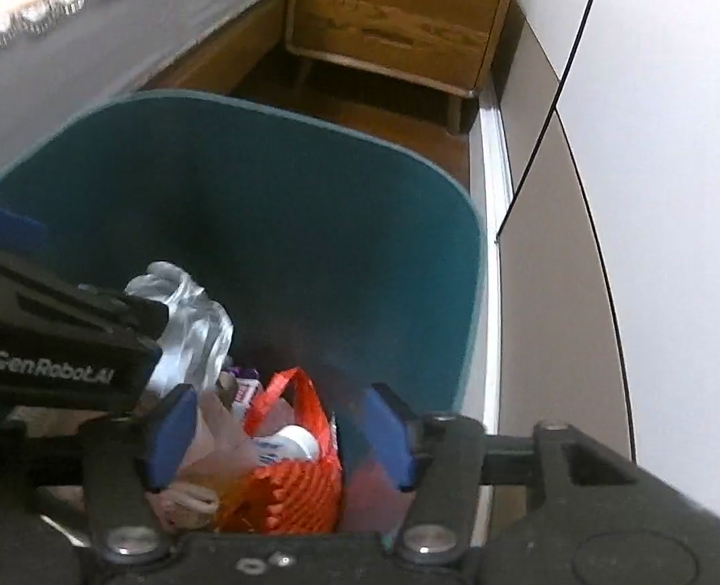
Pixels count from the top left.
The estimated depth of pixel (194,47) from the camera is 70.8 cm.
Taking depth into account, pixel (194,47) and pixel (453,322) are 70.8 cm apart.
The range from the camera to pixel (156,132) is 26.6 cm.
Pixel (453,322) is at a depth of 21.4 cm.
